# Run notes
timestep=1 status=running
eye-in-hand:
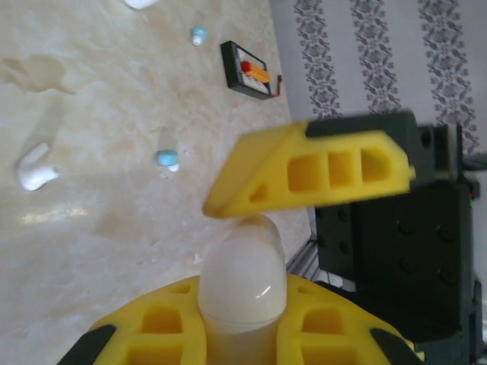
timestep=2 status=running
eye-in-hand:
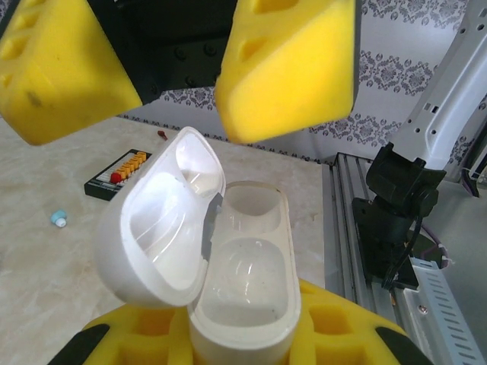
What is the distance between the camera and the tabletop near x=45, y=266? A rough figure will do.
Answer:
roughly 35 cm
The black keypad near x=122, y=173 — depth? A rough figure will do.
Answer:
roughly 49 cm
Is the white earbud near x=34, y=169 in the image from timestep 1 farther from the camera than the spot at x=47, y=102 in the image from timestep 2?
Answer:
yes
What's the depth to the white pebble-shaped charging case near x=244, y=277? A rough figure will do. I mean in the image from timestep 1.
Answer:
roughly 7 cm
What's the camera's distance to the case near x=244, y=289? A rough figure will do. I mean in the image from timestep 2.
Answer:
roughly 6 cm
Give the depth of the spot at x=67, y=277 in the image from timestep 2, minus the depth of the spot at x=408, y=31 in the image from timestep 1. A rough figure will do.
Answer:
-33 cm
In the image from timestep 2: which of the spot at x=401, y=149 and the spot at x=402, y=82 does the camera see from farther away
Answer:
the spot at x=402, y=82
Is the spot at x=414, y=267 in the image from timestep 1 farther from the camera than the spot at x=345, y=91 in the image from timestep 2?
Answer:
yes
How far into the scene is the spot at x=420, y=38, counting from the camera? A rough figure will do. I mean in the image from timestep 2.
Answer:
roughly 60 cm
